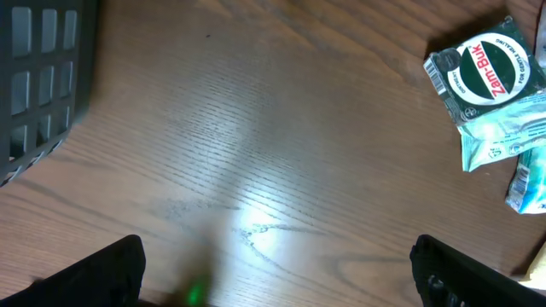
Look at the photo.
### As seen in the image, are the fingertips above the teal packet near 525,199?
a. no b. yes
a

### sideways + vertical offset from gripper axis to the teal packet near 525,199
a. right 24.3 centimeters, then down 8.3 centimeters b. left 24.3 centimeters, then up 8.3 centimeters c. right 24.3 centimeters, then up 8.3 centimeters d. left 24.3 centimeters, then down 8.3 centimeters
a

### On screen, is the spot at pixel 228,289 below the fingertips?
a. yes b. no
a

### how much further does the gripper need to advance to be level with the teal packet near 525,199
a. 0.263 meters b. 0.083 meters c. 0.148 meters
c

